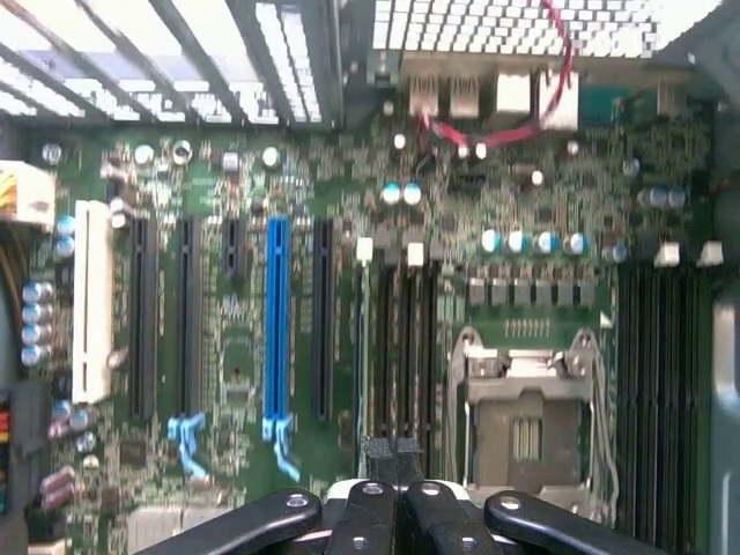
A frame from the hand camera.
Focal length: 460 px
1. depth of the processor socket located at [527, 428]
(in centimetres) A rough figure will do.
The camera is 21 cm from the processor socket located at [527, 428].
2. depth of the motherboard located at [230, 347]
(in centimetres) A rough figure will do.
The camera is 21 cm from the motherboard located at [230, 347].
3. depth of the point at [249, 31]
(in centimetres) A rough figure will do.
The camera is 13 cm from the point at [249, 31].
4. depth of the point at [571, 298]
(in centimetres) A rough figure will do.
The camera is 21 cm from the point at [571, 298].
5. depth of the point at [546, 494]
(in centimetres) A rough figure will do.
The camera is 21 cm from the point at [546, 494].
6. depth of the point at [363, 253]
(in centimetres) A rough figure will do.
The camera is 20 cm from the point at [363, 253].
